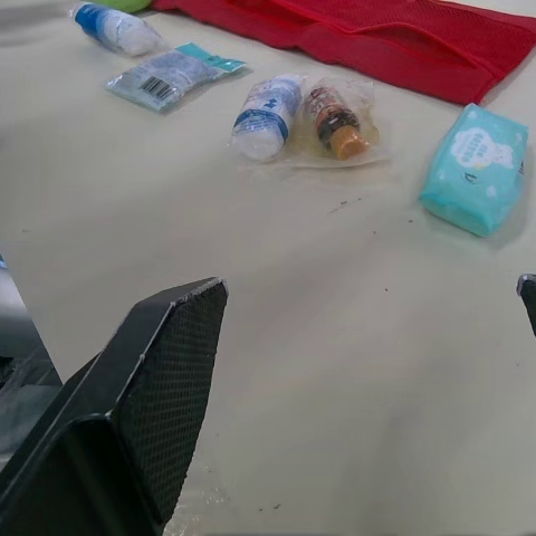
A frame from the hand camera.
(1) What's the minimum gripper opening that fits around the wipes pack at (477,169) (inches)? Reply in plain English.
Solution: The real-world width of the wipes pack at (477,169) is close to 1.9 inches.
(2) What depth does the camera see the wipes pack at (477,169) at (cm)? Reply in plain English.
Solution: The distance from the camera to the wipes pack at (477,169) is 22.0 centimeters.
